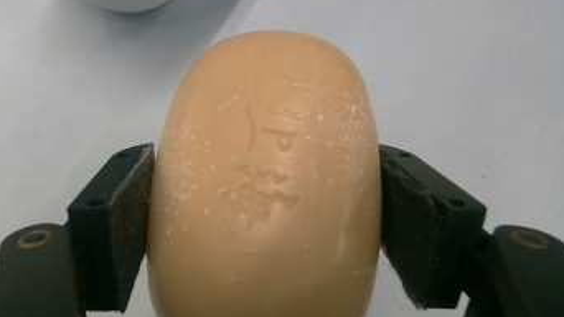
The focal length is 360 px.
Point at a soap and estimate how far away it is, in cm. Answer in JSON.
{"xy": [264, 220], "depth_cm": 7.5}
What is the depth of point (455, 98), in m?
0.186
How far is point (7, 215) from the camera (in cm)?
17.2
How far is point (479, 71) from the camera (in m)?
0.189
